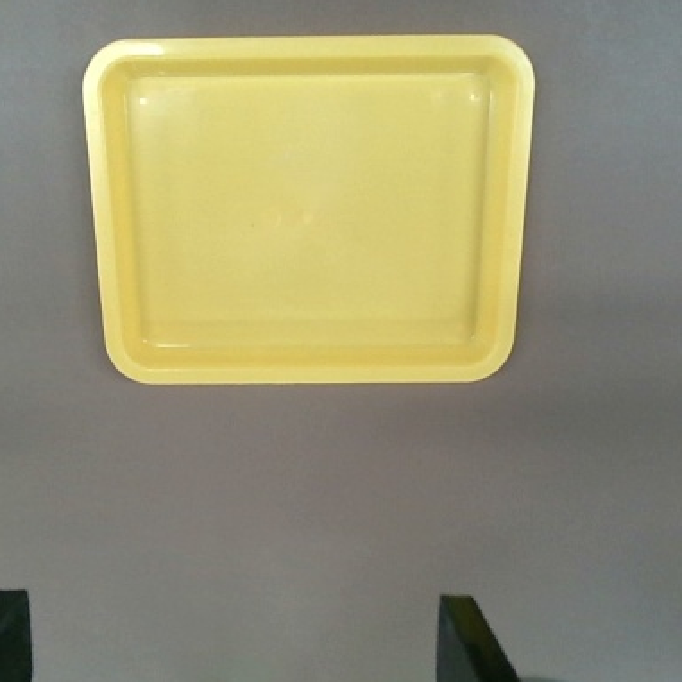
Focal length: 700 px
In the gripper's forward direction, the gap from the tips to the yellow tray at (308, 201) measures 412 millimetres.
Relative to my fingers, the yellow tray at (308, 201) is on my right.
